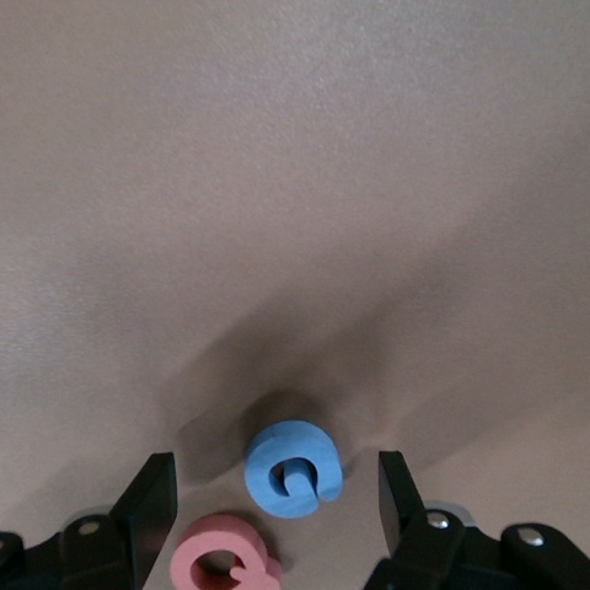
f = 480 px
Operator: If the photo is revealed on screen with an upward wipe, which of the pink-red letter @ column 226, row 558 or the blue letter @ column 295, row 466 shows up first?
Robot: the pink-red letter
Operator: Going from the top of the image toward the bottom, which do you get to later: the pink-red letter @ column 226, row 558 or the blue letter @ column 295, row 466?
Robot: the pink-red letter
